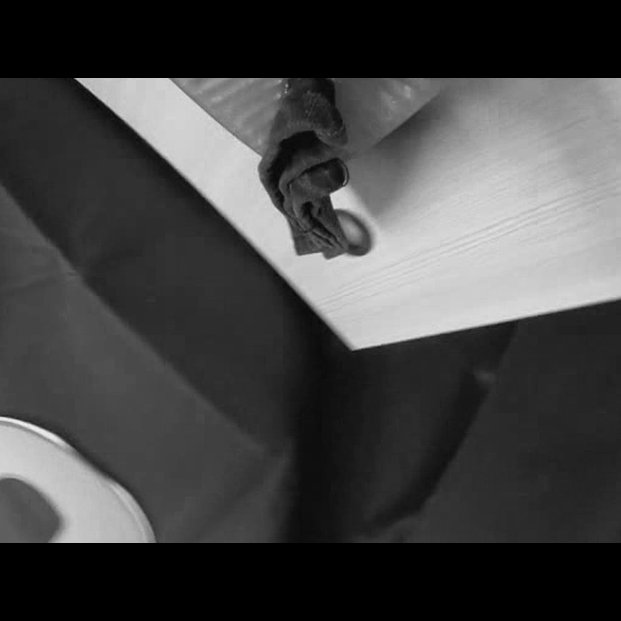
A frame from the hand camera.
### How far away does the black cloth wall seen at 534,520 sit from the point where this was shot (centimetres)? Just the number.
37.8

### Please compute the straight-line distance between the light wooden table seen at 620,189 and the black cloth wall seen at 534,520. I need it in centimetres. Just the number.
45.6

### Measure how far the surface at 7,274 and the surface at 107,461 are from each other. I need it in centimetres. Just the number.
24.8

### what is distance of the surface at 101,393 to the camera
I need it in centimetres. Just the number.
35.1

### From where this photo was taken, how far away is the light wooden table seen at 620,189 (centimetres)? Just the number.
16.9

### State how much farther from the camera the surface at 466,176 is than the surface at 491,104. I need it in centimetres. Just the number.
5.0

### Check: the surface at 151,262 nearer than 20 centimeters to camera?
No.

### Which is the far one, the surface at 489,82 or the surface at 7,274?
surface at 7,274

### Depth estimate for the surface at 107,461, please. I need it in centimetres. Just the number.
33.9

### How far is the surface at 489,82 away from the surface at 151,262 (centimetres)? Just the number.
37.3

